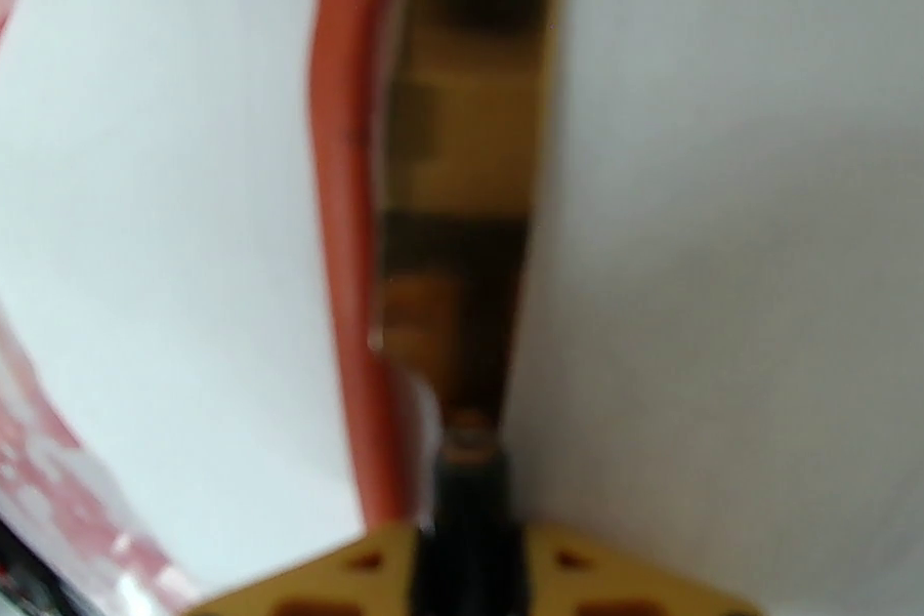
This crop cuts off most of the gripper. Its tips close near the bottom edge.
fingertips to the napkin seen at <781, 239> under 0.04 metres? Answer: no
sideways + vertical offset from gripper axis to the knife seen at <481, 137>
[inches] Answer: 0.1 inches to the left; 2.4 inches up
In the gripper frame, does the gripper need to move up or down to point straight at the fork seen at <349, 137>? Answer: up
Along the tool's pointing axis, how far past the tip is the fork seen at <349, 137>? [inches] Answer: ~0.6 inches
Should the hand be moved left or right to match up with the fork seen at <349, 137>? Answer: left
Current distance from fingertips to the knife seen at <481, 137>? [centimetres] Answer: ~6.1 centimetres
